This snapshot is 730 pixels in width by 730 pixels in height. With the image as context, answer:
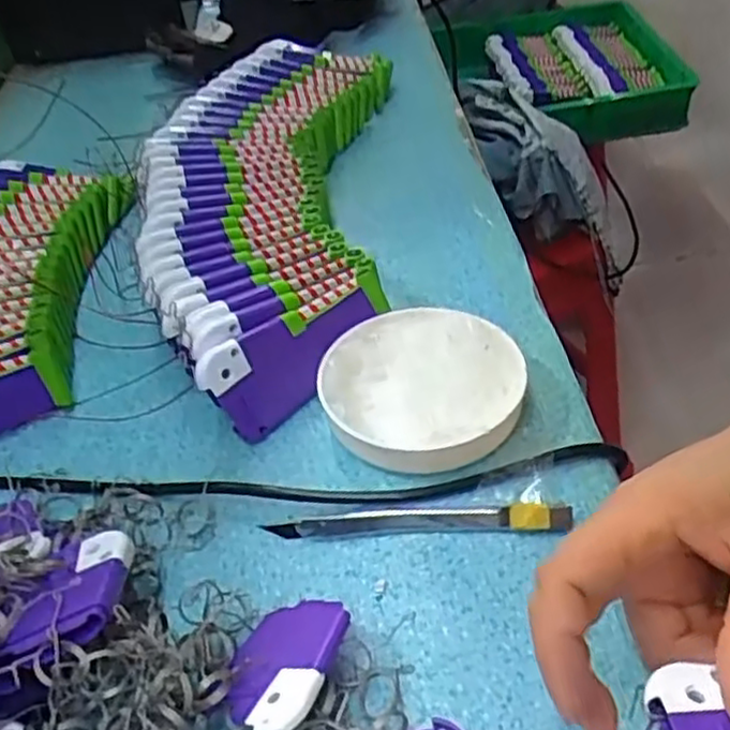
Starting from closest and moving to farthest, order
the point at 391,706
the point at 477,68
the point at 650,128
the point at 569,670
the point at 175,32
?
the point at 569,670 < the point at 391,706 < the point at 175,32 < the point at 650,128 < the point at 477,68

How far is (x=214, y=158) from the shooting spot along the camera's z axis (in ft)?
1.804

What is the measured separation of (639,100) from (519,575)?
3.310 ft

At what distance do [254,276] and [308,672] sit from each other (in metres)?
0.235

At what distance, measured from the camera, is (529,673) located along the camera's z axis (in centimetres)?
30.2

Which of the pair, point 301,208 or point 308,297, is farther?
point 301,208

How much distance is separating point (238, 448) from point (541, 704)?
0.666 feet

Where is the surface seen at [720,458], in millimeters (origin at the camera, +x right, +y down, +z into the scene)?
(118, 31, 244)

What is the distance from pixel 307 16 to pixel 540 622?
80.5 cm

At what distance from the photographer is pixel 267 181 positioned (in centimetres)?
53.0

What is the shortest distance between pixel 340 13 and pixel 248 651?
0.677m

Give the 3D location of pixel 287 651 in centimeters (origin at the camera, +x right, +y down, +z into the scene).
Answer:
(-3.0, 11.2, 29.6)

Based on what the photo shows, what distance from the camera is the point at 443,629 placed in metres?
0.321

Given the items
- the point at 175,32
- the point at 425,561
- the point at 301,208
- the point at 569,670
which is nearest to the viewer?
the point at 569,670

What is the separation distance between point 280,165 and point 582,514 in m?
0.332

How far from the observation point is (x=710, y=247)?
157.0 centimetres

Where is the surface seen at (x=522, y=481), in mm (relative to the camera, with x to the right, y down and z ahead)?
(77, 57, 363)

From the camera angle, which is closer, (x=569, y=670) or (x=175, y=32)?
(x=569, y=670)

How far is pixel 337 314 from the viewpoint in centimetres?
42.8

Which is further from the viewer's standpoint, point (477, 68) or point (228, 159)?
point (477, 68)

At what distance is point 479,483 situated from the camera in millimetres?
365

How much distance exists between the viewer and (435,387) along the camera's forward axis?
398 millimetres

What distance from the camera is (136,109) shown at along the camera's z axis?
28.84 inches
